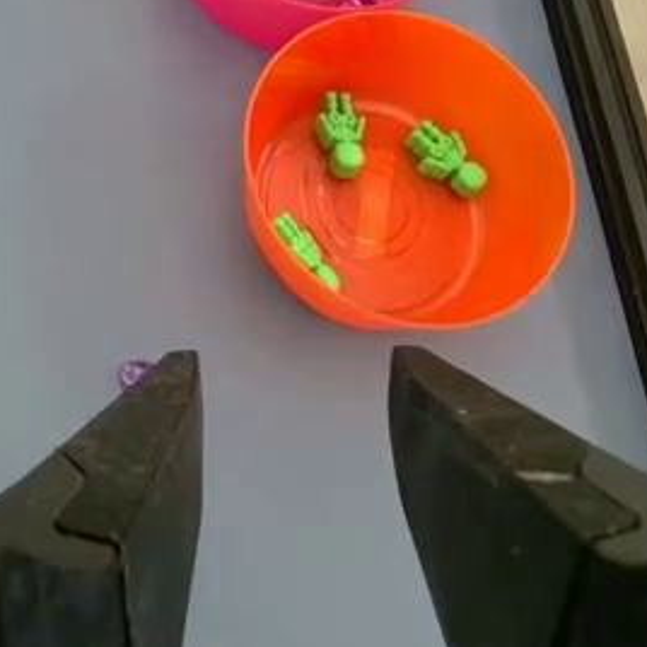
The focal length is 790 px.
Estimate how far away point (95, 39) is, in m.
0.31
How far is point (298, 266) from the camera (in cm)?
25.3
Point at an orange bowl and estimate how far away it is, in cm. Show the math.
Pixel: (411, 175)
Opposite edges: (247, 170), (570, 170)
Size in pixels = 570 − 247 = 323 px
Real size ≈ 11.5 cm
Distance = focal length × real size / size in pixels = 790 × 11.5 / 323 = 28.1 cm
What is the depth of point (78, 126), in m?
0.29
